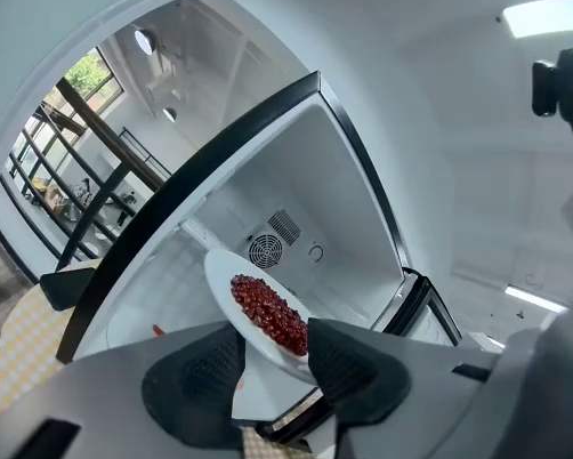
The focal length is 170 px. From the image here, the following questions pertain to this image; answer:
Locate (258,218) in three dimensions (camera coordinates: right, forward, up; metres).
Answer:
(-0.060, 0.365, 0.023)

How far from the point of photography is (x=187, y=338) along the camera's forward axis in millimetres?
61

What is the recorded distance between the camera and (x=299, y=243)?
42.8 centimetres

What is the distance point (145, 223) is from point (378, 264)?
385mm

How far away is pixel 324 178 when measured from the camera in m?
0.257

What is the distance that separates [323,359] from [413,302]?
0.314 metres

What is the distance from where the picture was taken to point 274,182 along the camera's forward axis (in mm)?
364

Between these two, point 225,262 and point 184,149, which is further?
point 184,149

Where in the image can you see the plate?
[226,282]

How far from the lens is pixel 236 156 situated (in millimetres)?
134

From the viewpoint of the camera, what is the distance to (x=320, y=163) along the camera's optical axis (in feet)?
0.774

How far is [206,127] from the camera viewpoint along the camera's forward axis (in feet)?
13.784

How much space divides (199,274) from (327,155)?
1.055 ft

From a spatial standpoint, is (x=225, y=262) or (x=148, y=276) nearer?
(x=225, y=262)

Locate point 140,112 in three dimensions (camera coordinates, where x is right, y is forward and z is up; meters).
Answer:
(-4.043, 3.364, 3.378)

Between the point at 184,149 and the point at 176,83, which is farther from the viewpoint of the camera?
the point at 184,149

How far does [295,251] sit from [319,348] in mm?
345

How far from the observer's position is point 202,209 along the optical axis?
0.307 meters
